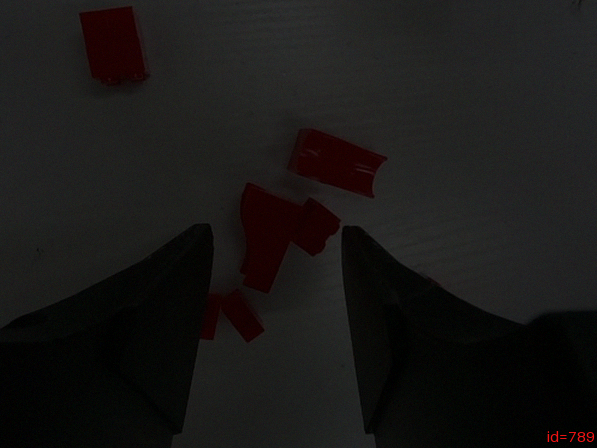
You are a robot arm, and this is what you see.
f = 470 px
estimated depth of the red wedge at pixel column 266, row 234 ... 0.16 m
